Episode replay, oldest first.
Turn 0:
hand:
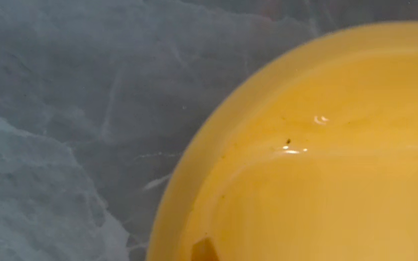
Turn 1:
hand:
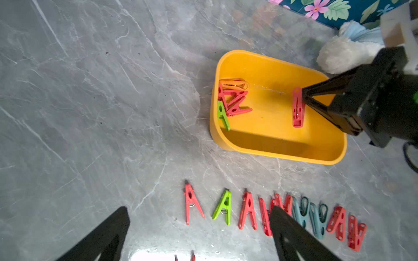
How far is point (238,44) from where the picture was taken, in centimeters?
approximately 34.2 cm
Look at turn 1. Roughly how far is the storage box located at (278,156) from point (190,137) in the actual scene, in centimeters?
approximately 14.4 cm
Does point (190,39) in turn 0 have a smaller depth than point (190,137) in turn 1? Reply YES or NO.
YES
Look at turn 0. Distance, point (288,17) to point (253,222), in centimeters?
approximately 7.5 cm
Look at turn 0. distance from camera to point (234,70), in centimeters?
approximately 13.7 cm
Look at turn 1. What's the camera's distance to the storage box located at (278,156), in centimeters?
approximately 21.6 cm
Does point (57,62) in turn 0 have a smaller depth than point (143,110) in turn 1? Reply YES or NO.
YES
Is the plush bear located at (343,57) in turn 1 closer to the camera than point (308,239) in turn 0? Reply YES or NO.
NO
